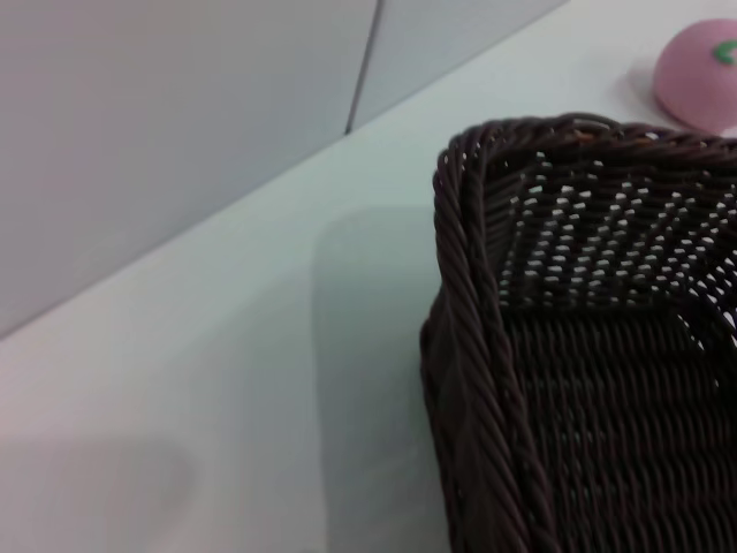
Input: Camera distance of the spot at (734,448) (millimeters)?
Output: Roughly 352 mm
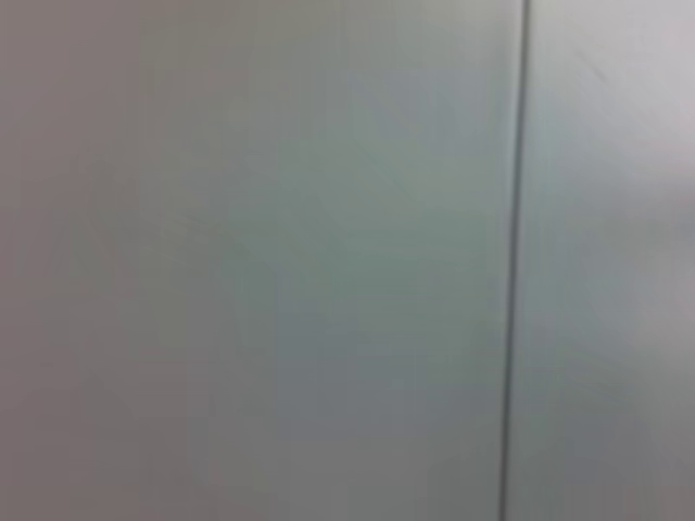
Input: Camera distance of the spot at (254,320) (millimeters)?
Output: Roughly 300 mm
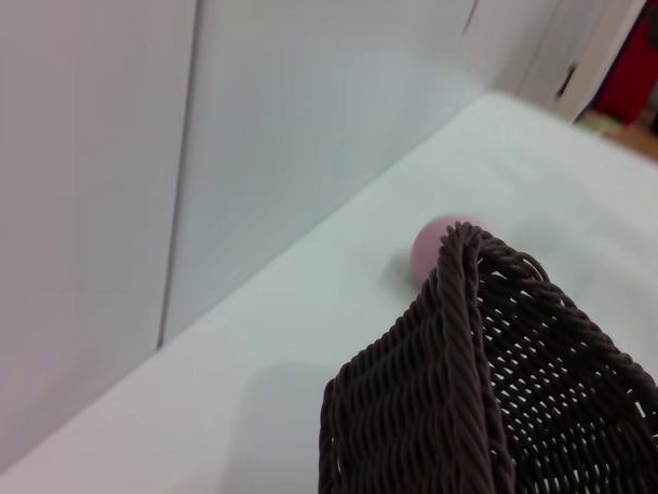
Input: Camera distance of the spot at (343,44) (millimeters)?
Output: Roughly 418 mm
